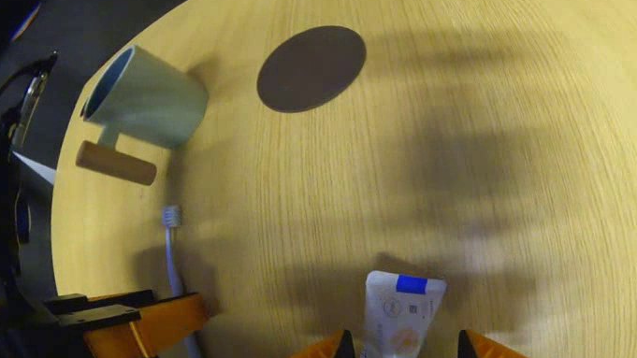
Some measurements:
distant one of the point at x=463, y=194, the cup at x=145, y=109 - The cup at x=145, y=109
measured depth of the point at x=475, y=296 - 119mm
the white toothpaste tube at x=390, y=352 depth (from camera) - 109mm
the cup at x=145, y=109 to the point at x=600, y=88 straight line - 284mm
sensor-to-point at x=600, y=88 distance - 115mm
the point at x=586, y=68 depth from viewpoint - 122mm
true distance the point at x=475, y=296 to the white toothpaste tube at x=390, y=352 - 50mm
larger camera distance the point at x=283, y=238 or the point at x=603, y=243 - The point at x=283, y=238
